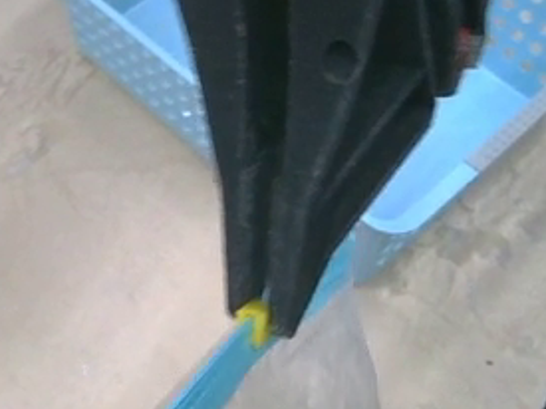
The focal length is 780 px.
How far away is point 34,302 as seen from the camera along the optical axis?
1.481 ft

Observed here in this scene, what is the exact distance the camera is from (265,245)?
0.684ft

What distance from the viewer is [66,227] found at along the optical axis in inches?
18.97

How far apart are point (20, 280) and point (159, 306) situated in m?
0.088

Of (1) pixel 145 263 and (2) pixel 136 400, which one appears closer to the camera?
(2) pixel 136 400

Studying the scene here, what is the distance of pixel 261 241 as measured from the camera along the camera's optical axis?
0.679 ft

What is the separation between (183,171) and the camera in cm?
51.1

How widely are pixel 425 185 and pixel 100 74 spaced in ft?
0.772

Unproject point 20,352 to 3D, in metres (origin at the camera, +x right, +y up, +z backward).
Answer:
(-0.148, -0.086, -0.434)

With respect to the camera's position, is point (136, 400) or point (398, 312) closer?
point (136, 400)

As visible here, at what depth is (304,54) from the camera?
7.01 inches

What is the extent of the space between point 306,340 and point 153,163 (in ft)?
0.947

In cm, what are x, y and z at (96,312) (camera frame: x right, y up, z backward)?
(-10.6, -6.4, -45.1)

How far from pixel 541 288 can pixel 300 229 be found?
330 mm

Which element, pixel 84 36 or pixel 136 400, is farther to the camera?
pixel 84 36

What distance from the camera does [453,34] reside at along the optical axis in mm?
204

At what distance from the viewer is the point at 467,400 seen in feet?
1.453

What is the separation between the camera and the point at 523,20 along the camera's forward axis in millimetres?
532

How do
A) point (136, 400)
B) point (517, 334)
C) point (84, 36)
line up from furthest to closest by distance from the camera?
1. point (84, 36)
2. point (517, 334)
3. point (136, 400)

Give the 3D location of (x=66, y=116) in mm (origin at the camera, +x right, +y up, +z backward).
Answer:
(-142, 60, -529)

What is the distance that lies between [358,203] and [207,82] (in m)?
0.059

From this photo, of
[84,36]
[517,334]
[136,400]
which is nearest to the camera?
[136,400]

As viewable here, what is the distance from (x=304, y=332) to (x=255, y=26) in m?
0.103
